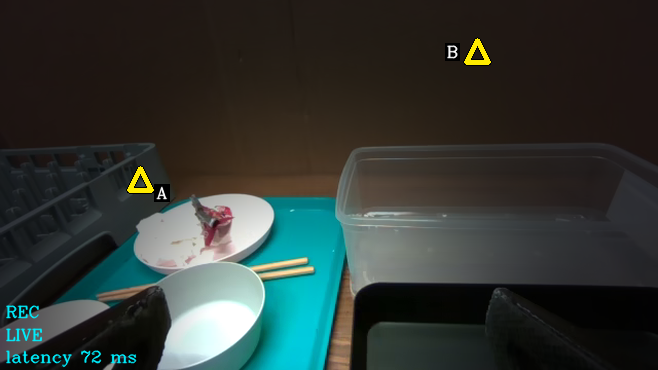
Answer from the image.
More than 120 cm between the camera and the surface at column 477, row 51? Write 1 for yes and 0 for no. 0
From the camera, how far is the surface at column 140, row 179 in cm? about 52.6 cm
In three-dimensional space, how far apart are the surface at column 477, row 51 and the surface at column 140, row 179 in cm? about 56.0 cm
